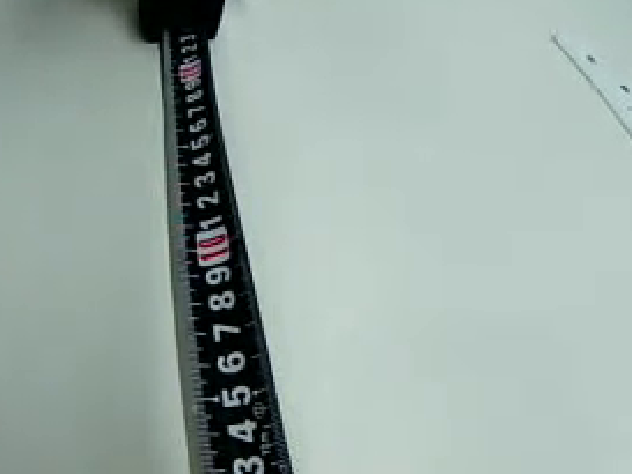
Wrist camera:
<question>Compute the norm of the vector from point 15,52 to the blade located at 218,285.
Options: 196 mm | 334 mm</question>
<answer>196 mm</answer>
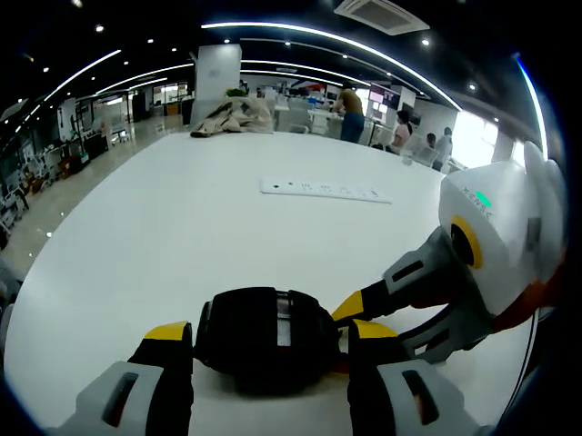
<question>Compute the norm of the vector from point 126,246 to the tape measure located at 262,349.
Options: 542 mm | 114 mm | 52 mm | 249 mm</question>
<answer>249 mm</answer>
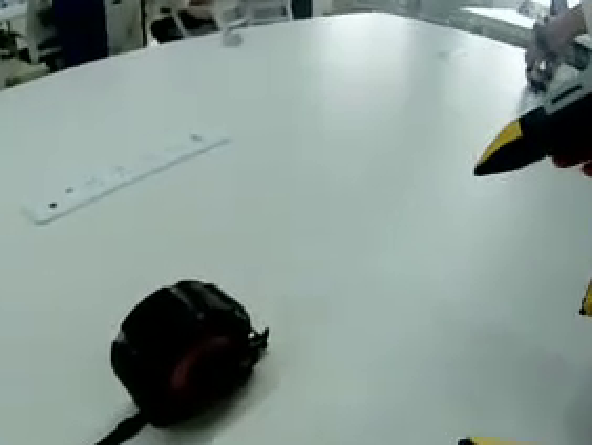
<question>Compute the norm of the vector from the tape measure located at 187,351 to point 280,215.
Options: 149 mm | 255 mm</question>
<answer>255 mm</answer>
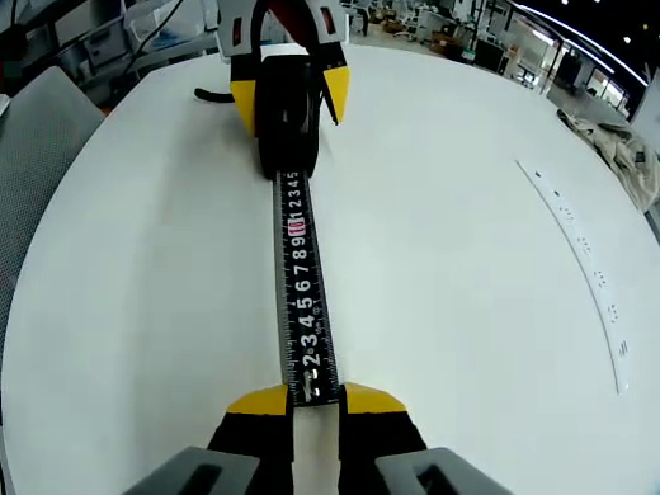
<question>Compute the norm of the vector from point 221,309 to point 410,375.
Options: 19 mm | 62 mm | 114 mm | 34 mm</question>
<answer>114 mm</answer>
